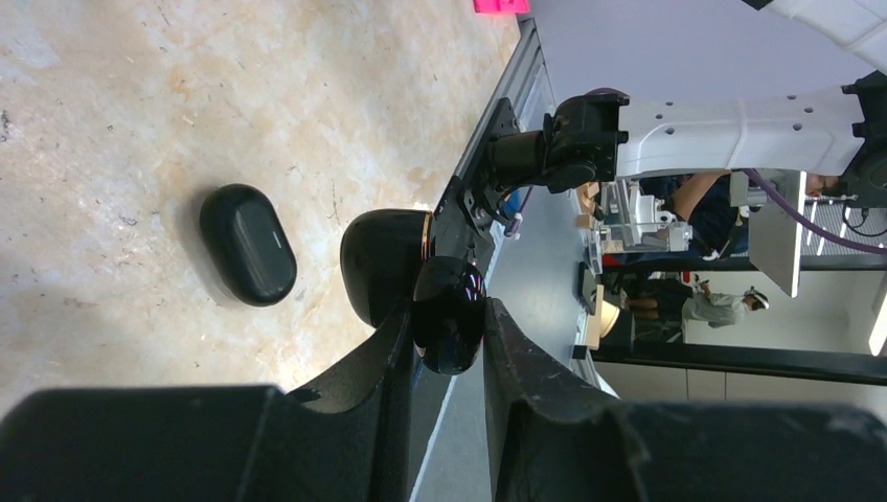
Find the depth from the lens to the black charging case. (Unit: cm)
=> about 22.2 centimeters
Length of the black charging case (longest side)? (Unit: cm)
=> about 6.4 centimeters
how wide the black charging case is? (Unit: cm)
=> about 3.6 centimeters
